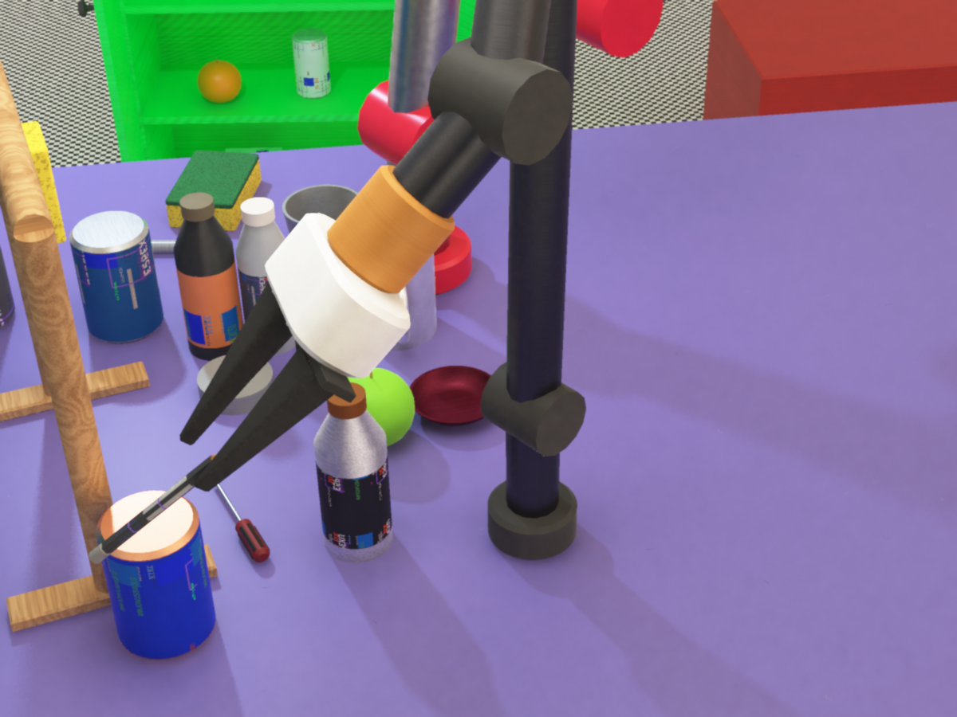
1. If I'm looking through this camera, how far away is the pencil at (148, 514)?
~92.8 cm
2. Out of the bottle at (353, 481) and the can at (116, 276), which is closer in?
The bottle
3. Which lies at the greater depth: the bowl at (450, 394) or the point at (333, 256)?
The bowl at (450, 394)
4. Can you tell me which is farther away, the point at (918, 408) or the point at (40, 211)?
The point at (918, 408)
5. Estimate the depth separation of the point at (591, 139) relative to the point at (20, 619).
~63.0 cm
6. How far from the camera would you say the point at (80, 601) is?
~116.1 cm
7. Camera-to-point at (580, 565) range?
~120.1 cm
8. How far apart are the bottle at (353, 481) and the can at (116, 276) in real space, point to point?
~38.9 cm
